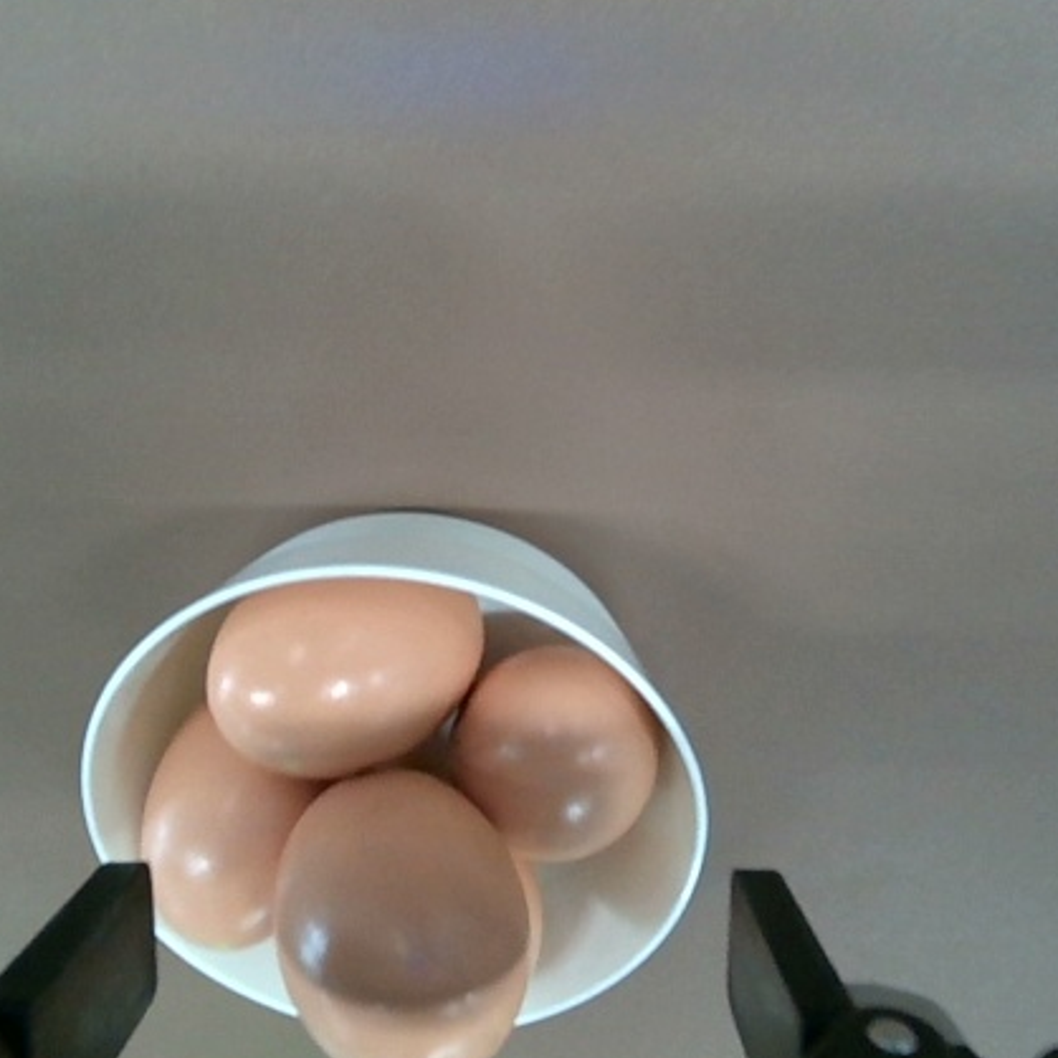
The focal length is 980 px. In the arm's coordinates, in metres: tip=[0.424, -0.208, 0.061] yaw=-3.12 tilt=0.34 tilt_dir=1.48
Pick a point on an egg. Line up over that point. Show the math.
Egg: pixel (406, 927)
Where the gripper would land: (454, 850)
Gap right in the picture ≈ -0.007 m
Gap up in the picture ≈ -0.007 m
Picture right, in the arm's axes = (cos(yaw), sin(yaw)) = (cos(-3.12), sin(-3.12)) = (-1.000, -0.022)
Picture up, in the arm's axes = (-sin(yaw), cos(yaw)) = (0.022, -1.000)
Move = gap right × picture right + gap up × picture up = -0.007 × (-1.000, -0.022) + (-0.007) × (0.022, -1.000) = (0.007, 0.007) m
Goal = tip + move = (0.424, -0.208) + (0.007, 0.007) = (0.431, -0.201) m
Length of the move = √(0.007² + 0.007²) = 0.010 m
Lined up before the move (within 0.02 m)? 0.010 < 0.02, so yes
